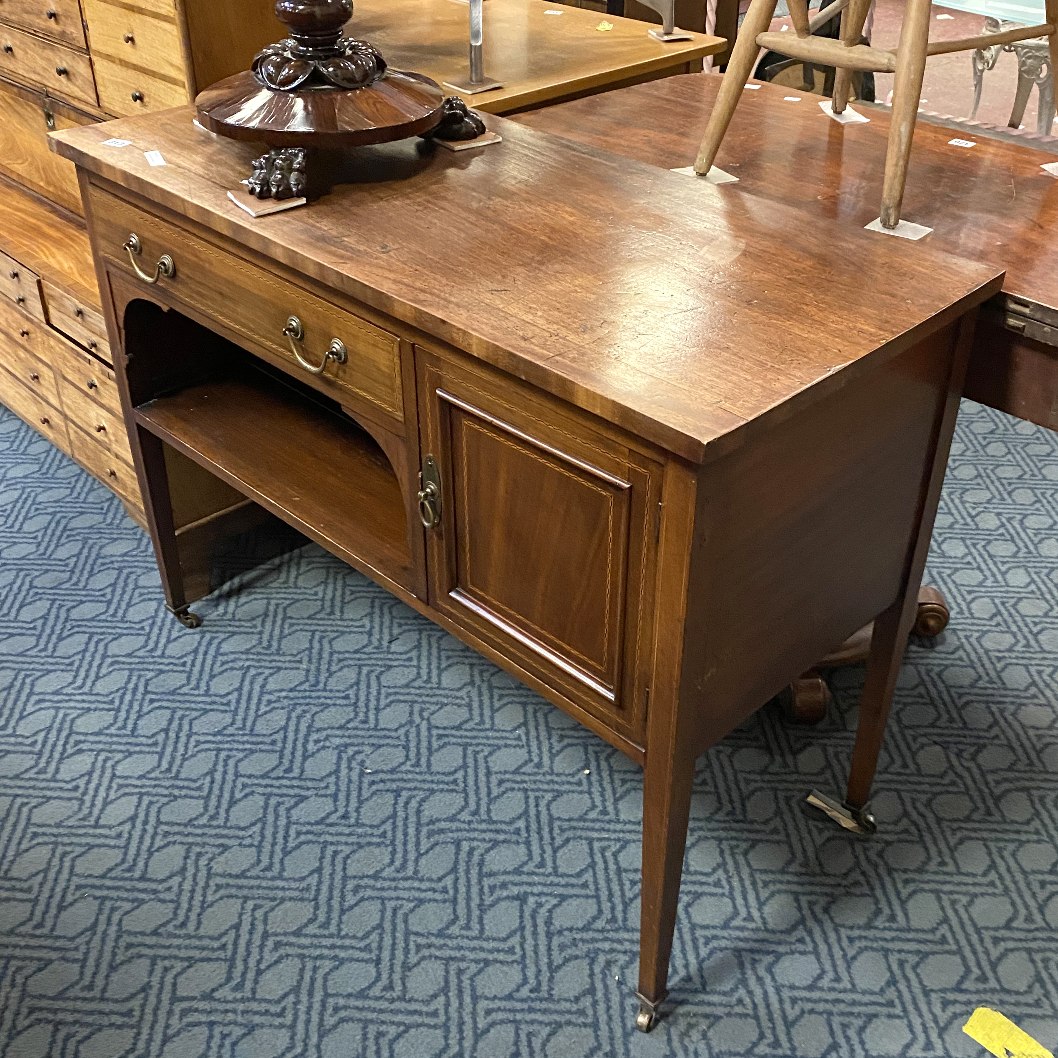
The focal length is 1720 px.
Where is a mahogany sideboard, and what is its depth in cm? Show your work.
Pixel: (553, 419)
Edge pixels: (52, 140), (921, 565)
Apparent span = √((921 - 52)² + (565 - 140)²) = 967 px
Physical span ≈ 115.0 cm
Depth = focal length · physical span / apparent span = 1720 · 115.0 / 967 = 204.6 cm
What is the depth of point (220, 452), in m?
2.576
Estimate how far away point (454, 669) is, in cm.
279.9
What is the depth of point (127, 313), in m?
2.581
